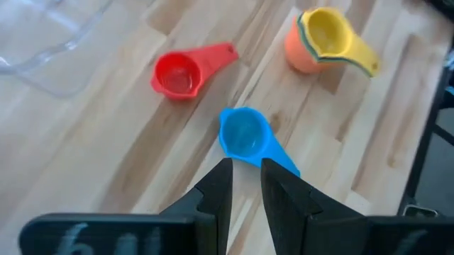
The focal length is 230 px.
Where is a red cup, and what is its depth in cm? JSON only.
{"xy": [186, 67], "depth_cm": 30.9}
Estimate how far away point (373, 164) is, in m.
0.378
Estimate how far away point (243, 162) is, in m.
0.323
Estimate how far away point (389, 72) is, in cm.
42.0
